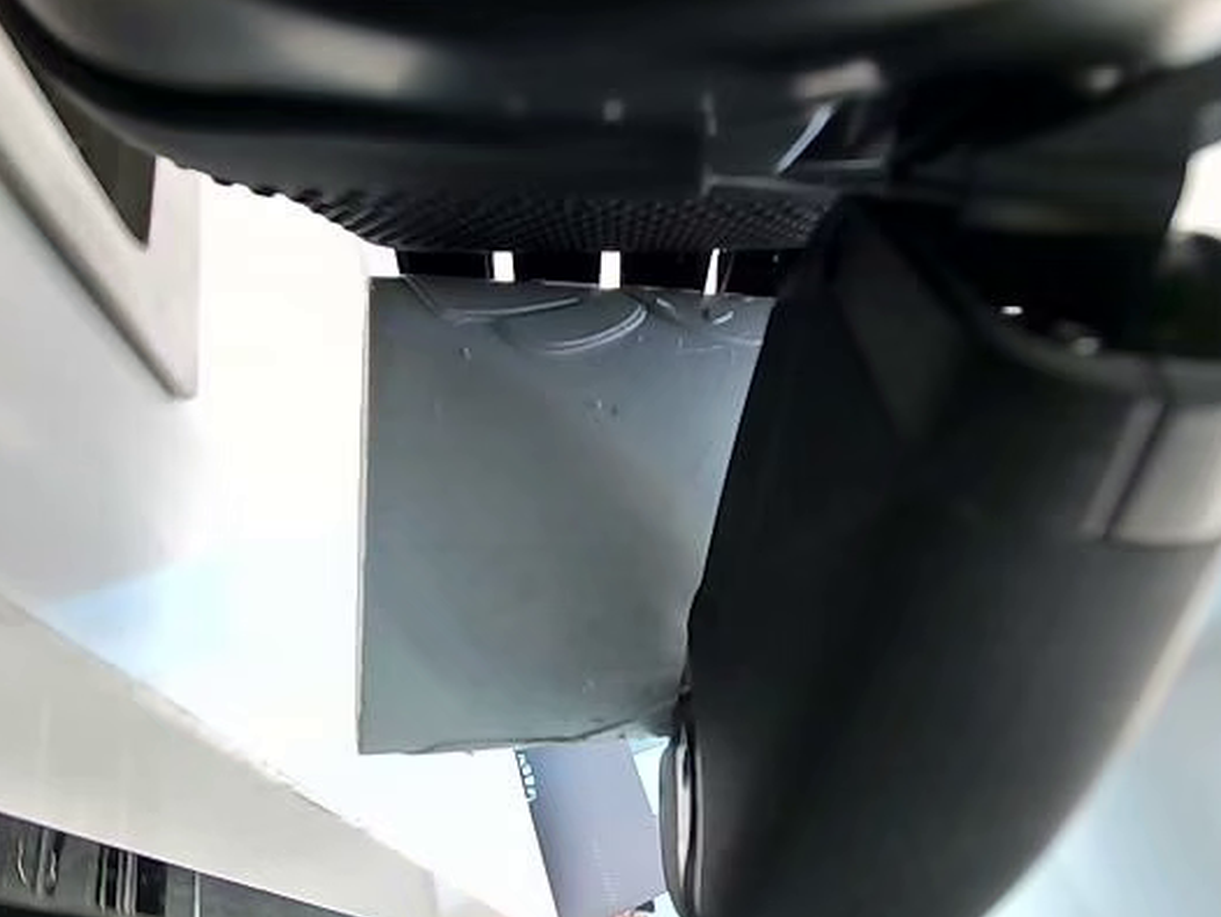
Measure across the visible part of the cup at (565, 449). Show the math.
True size ≈ 6.3 cm
Opposite edges: (555, 741), (571, 289)
Size in pixels = √((571 − 555)² + (741 − 289)²) = 452 px
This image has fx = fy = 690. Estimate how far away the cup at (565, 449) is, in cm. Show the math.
Depth = focal length × true size / size in pixels = 690 × 6.3 / 452 = 9.6 cm
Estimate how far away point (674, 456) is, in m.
0.095
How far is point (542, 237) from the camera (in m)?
0.083
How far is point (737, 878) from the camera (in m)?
0.075
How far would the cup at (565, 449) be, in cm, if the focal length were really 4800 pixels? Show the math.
Depth = focal length × true size / size in pixels = 4800 × 6.3 / 452 = 66.9 cm
